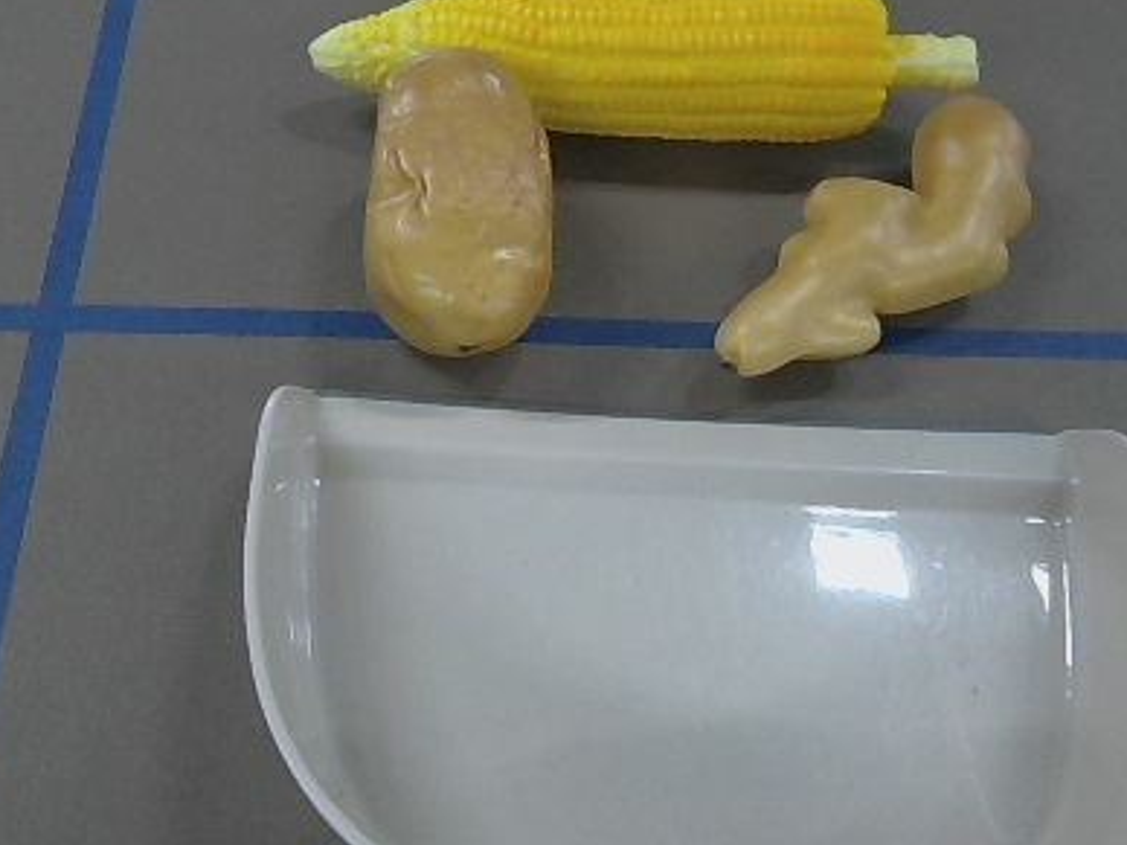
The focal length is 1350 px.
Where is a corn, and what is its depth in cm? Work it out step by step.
Location: (617, 53)
Edges: (312, 46), (977, 63)
Size in the image = sqrt((977 - 312)**2 + (63 - 46)**2) = 665 px
Physical size ~ 21.1 cm
Depth = focal length * physical size / size in the image = 1350 * 21.1 / 665 = 42.8 cm
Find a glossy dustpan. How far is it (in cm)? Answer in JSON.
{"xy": [765, 727], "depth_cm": 34.3}
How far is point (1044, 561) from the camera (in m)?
0.370
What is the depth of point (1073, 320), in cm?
41.7
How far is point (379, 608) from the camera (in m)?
0.355
